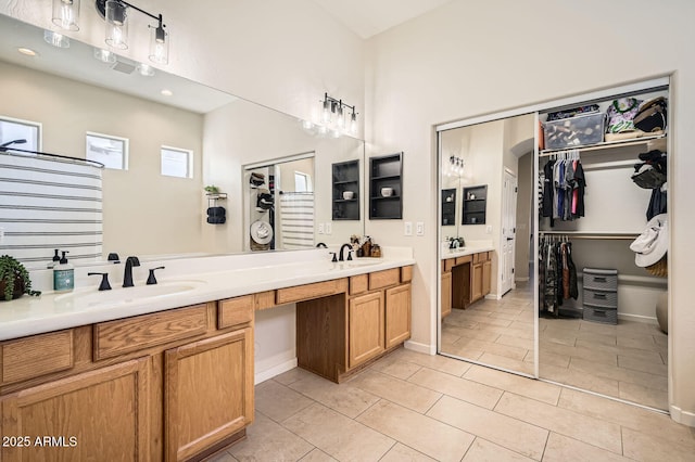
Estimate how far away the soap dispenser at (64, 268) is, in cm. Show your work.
Edge pixels: (63, 250), (63, 291)
Actual size ≈ 19.7 cm
Apparent size = 291 - 250 = 41 px
Focal length ≈ 310 px
Depth = focal length × actual size / apparent size = 310 × 19.7 / 41 = 149.0 cm
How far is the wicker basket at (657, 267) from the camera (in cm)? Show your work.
Edge pixels: (666, 254), (666, 277)
Actual size ≈ 17.6 cm
Apparent size = 277 - 254 = 23 px
Depth = focal length × actual size / apparent size = 310 × 17.6 / 23 = 237.2 cm
